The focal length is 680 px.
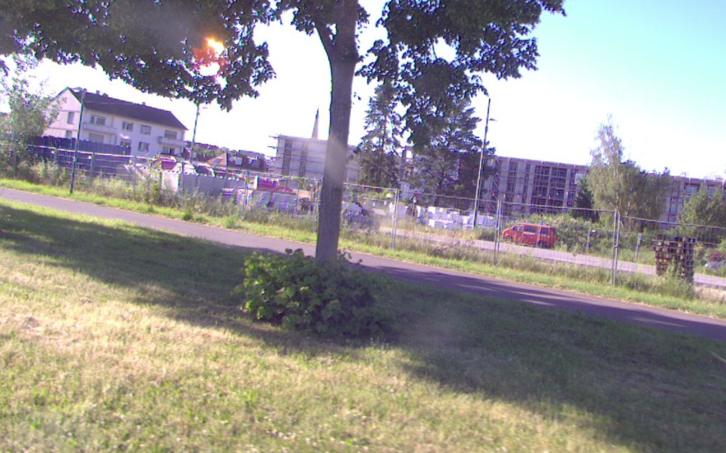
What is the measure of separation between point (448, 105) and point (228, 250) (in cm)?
741

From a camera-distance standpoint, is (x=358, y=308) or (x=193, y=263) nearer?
(x=358, y=308)

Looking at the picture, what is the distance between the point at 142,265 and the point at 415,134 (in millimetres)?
5333

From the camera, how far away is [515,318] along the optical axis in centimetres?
1018

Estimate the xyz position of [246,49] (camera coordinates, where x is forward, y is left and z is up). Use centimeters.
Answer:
(980, 156, 236)

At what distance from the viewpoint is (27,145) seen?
3908cm

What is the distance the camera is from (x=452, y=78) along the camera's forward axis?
10508 millimetres

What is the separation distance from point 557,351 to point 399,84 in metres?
4.25

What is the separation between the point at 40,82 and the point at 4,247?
30.4 meters

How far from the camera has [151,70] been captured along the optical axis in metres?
16.5

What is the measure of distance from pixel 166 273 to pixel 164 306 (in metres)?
3.37

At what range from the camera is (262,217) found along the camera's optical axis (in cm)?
2517

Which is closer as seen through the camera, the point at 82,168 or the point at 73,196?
the point at 73,196

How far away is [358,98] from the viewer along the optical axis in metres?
8.22

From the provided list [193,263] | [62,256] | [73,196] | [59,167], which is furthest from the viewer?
[59,167]

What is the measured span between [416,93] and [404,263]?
8451 mm

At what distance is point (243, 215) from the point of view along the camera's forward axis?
2558 cm

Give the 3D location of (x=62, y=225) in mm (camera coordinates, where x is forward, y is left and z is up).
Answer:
(17467, 7014, 23)

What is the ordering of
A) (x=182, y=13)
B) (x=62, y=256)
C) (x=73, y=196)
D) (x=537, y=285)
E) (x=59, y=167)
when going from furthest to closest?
(x=59, y=167), (x=73, y=196), (x=537, y=285), (x=62, y=256), (x=182, y=13)

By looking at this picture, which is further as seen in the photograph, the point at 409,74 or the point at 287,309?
the point at 409,74

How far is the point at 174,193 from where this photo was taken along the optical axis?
28.8 metres

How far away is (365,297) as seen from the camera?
27.8 ft

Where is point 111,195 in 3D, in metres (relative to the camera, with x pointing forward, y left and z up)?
(31.41, 10.63, 1.27)
